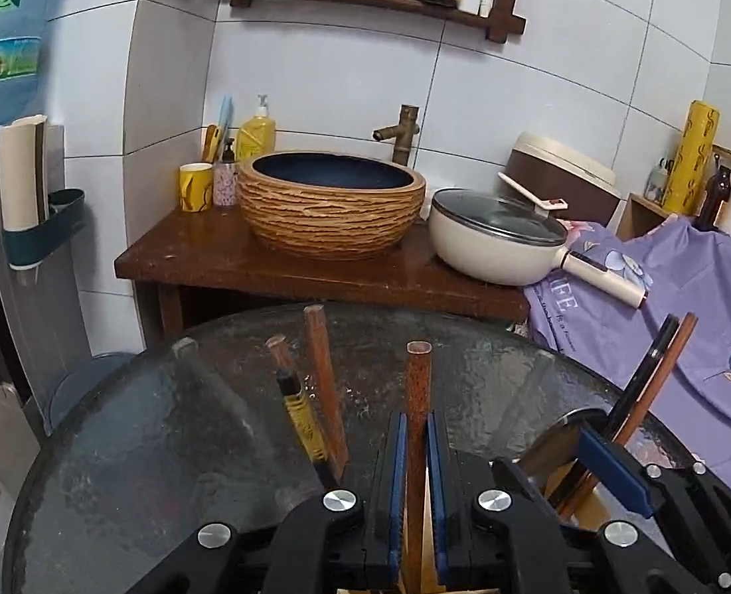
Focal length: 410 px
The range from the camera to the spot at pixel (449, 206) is 0.736 m.
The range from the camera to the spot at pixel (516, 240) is 0.667 m.
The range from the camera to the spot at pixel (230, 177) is 0.911 m.
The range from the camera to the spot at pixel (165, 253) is 0.708 m.
